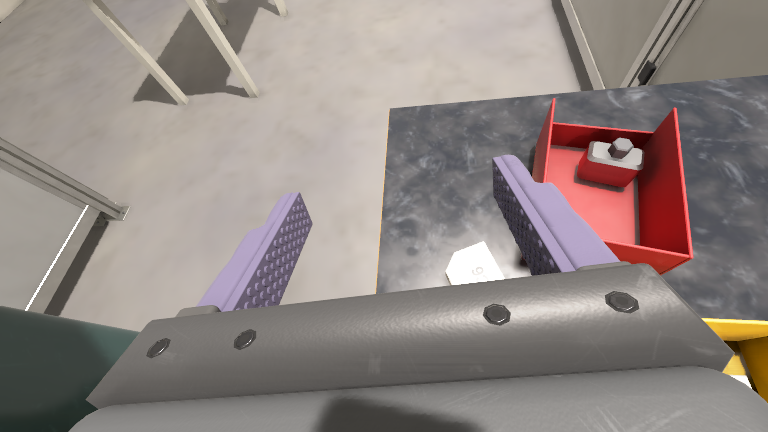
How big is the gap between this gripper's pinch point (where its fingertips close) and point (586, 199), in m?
0.369

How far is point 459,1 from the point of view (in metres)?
2.134

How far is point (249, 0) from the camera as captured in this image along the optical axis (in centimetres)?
265.9

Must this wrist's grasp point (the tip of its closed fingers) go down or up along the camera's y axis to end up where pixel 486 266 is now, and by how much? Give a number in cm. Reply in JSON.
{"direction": "down", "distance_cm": 7.2}

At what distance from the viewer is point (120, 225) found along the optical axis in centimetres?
167.7

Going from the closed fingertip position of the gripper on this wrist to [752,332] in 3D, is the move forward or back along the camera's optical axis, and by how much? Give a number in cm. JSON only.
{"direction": "forward", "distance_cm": 12.5}

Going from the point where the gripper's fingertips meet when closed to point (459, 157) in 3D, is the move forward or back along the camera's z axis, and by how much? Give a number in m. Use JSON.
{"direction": "forward", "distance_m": 0.331}

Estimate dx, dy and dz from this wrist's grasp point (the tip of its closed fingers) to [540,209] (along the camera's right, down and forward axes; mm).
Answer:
(44, 9, -52)

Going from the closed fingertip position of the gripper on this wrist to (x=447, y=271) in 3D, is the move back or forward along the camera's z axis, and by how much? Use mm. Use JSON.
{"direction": "forward", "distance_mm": 231}

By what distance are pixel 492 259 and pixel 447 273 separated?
0.187ft

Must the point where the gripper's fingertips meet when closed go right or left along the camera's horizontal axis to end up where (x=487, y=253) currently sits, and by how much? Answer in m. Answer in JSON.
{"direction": "right", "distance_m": 0.121}

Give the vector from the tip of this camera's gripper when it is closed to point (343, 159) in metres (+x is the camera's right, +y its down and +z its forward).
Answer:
(-0.216, -0.282, 1.481)

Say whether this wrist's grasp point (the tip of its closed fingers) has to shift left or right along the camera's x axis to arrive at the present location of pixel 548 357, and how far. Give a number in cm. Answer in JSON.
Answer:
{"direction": "right", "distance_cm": 2.0}

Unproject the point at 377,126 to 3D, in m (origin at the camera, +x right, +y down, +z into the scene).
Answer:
(-0.035, -0.485, 1.705)

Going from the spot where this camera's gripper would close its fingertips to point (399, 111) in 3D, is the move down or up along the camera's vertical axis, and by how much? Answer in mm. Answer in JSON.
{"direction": "up", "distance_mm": 173}

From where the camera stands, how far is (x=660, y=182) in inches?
14.07

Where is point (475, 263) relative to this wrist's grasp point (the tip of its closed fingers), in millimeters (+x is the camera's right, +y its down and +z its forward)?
(106, 69, 230)

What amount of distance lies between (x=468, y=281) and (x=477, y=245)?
0.158 feet

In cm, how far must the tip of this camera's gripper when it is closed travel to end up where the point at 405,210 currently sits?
30.4

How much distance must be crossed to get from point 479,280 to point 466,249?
0.136 feet
